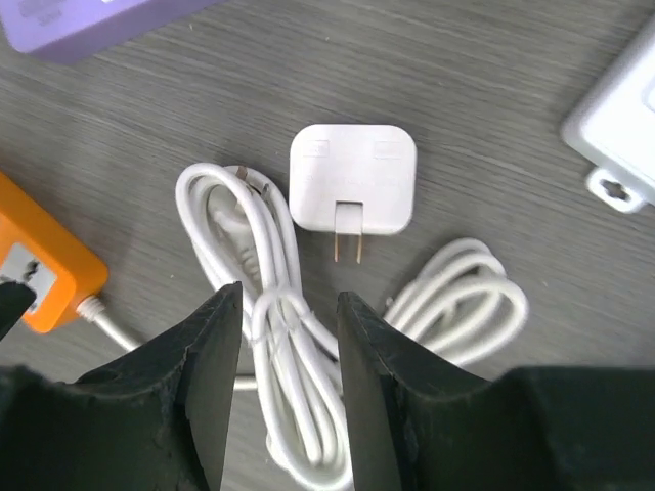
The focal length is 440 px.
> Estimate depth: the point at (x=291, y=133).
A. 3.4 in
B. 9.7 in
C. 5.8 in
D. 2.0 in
B
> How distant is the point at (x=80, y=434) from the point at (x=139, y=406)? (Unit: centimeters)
0.8 cm.
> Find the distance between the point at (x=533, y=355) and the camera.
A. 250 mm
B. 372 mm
A
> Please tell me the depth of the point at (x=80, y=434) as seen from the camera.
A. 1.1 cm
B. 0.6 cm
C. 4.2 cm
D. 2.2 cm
C
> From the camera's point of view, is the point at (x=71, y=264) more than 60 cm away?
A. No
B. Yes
A
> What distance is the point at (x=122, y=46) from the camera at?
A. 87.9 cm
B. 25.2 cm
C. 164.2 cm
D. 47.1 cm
B
